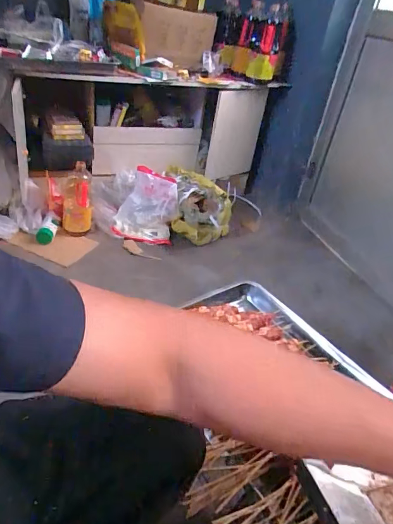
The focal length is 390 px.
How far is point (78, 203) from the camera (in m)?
1.411
